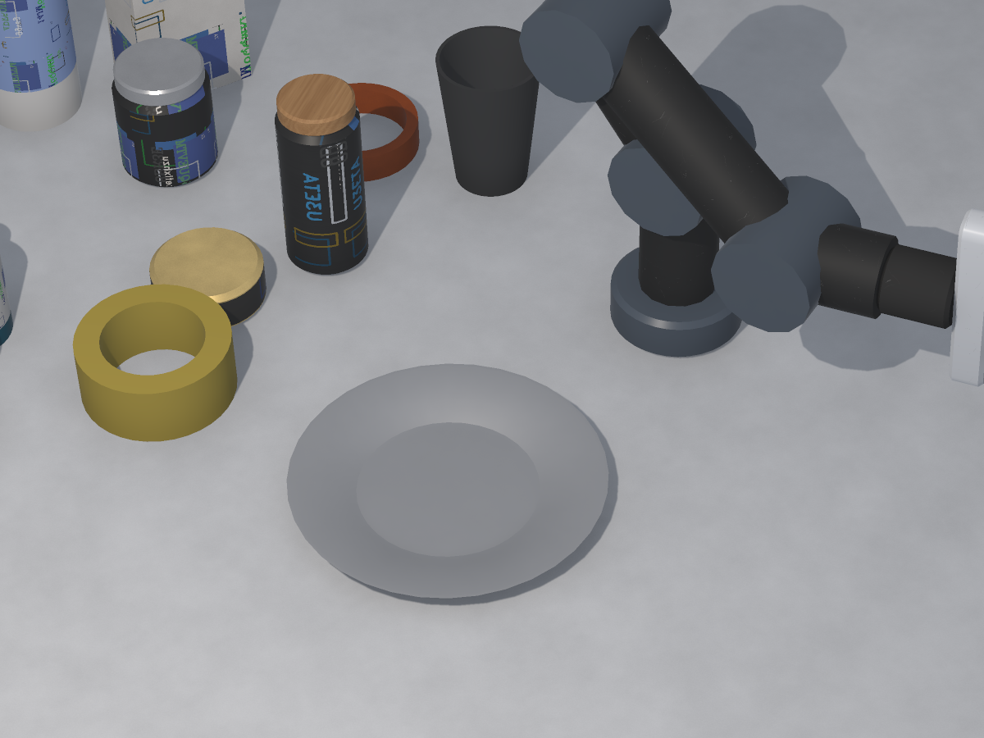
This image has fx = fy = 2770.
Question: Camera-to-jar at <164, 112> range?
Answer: About 6.9 feet.

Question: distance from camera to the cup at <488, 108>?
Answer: About 6.8 feet.

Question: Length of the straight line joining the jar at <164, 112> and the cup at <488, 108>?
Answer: About 0.8 feet.

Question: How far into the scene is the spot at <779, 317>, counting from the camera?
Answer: About 6.2 feet.

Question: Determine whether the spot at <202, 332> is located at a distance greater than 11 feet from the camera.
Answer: No.

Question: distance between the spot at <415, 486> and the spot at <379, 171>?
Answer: About 1.1 feet.

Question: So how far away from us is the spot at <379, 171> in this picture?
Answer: About 7.1 feet.

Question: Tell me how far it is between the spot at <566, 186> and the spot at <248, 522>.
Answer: About 1.4 feet.

